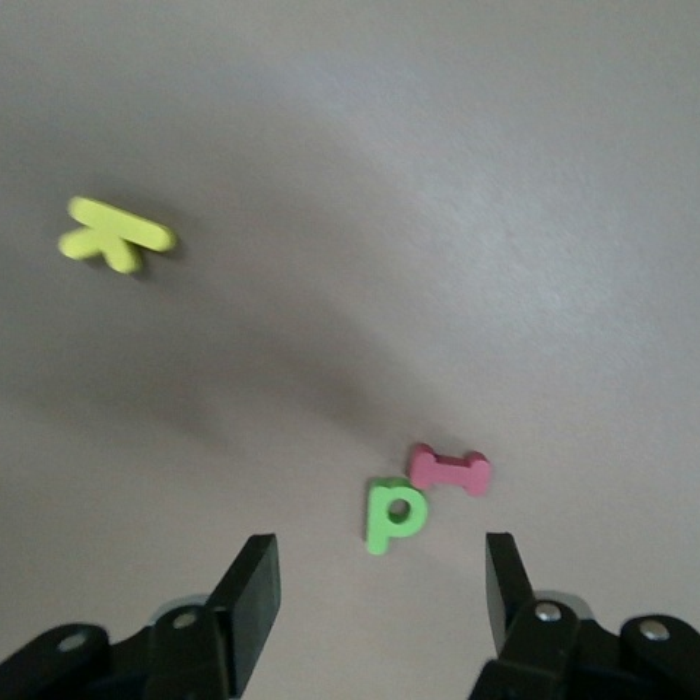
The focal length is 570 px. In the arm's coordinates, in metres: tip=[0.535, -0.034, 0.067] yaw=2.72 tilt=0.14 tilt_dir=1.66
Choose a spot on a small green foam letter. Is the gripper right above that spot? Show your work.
Small green foam letter: pixel (388, 521)
Where the gripper would land: (378, 453)
Offset right in the picture ≈ 0.004 m
Offset up in the picture ≈ -0.028 m
Picture right, in the arm's axes = (cos(yaw), sin(yaw)) = (cos(2.72), sin(2.72)) = (-0.912, 0.409)
Picture up, in the arm's axes = (-sin(yaw), cos(yaw)) = (-0.409, -0.912)
Move = offset right · picture right + offset up · picture up = 0.004 · (-0.912, 0.409) + (-0.028) · (-0.409, -0.912) = (0.008, 0.027) m
New position = tip + move = (0.535, -0.034) + (0.008, 0.027) = (0.543, -0.007) m
Distance to move = √(0.008² + 0.027²) = 0.028 m
Lined up (within 0.02 m)? 0.028 ≥ 0.02, so no
